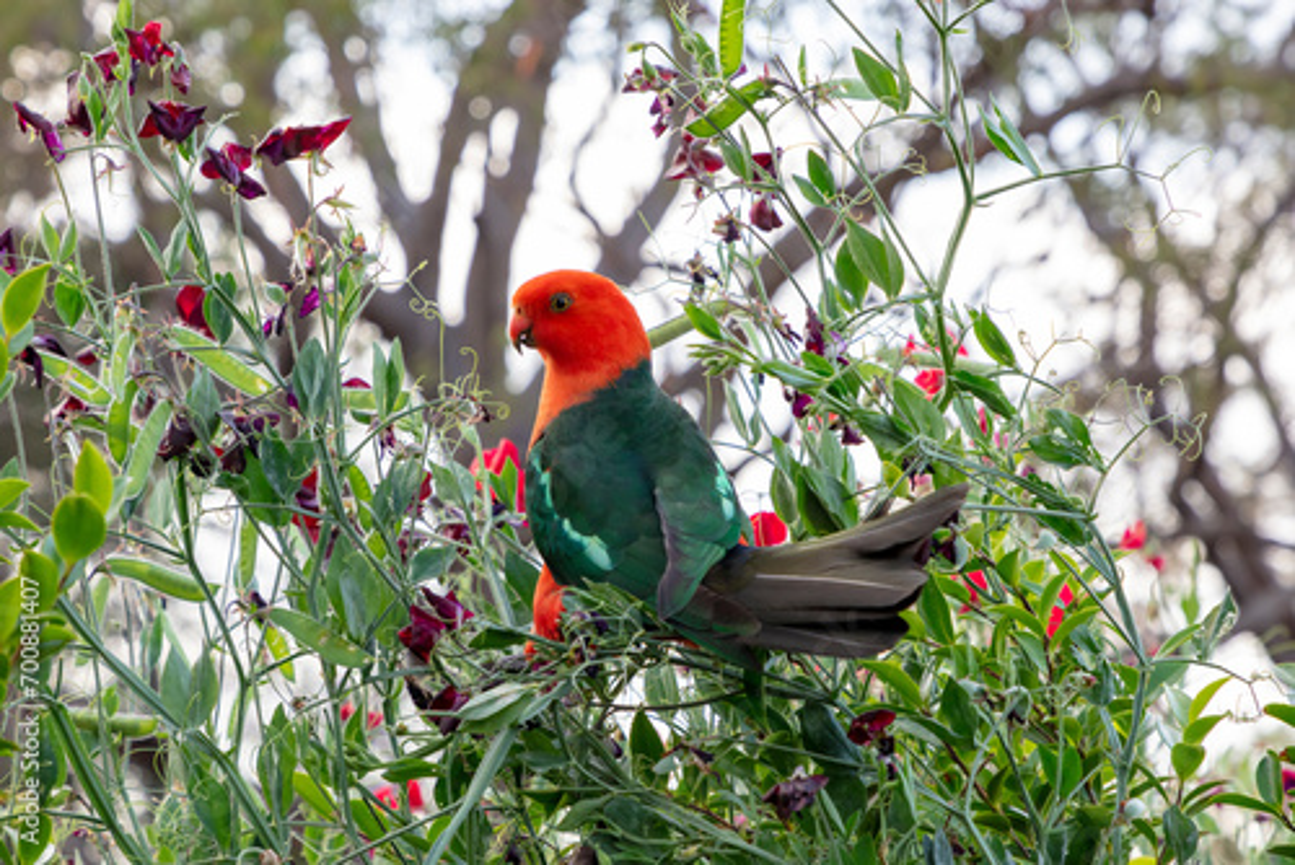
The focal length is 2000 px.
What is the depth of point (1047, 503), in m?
0.864
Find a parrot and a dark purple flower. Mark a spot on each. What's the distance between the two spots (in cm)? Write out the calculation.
Parrot: pixel (685, 503), depth: about 96.5 cm
Dark purple flower: pixel (299, 141), depth: about 86.5 cm
Gap in the image plane: about 23.2 cm
Depth gap = 96.5 - 86.5 = 10.0 cm
Total distance = sqrt(gap in the image plane^2 + depth gap^2) = sqrt(23.2^2 + 10.0^2) = 25.3 cm
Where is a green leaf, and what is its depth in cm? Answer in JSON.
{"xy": [319, 638], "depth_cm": 83.6}
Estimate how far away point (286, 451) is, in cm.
84.9
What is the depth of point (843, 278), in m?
0.909
